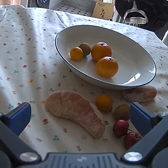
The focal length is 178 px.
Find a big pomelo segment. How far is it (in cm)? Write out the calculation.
Position in the image: (76, 111)
Edges: (49, 95), (105, 126)
Size in the image = sqrt((105 - 49)**2 + (126 - 95)**2) = 64 px
True size ~ 8.9 cm
Distance from the camera = focal length * true size / size in the image = 178 * 8.9 / 64 = 24.8 cm
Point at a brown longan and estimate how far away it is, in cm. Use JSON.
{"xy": [85, 49], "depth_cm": 35.1}
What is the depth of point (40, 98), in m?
0.253
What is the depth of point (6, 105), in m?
0.216
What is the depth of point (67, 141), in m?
0.208
